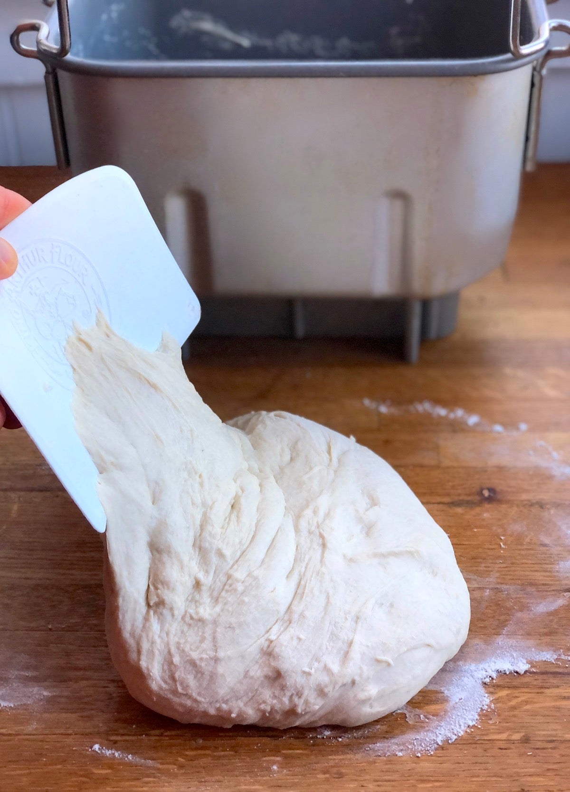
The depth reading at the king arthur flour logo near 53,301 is 0.456 meters.
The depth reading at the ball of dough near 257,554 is 0.483 meters.
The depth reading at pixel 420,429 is 0.637 meters.
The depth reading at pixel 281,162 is 0.593 meters.
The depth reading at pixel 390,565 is 0.490 meters.
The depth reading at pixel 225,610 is 0.471 meters.
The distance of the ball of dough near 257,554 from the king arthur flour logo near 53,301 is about 0.130 meters.
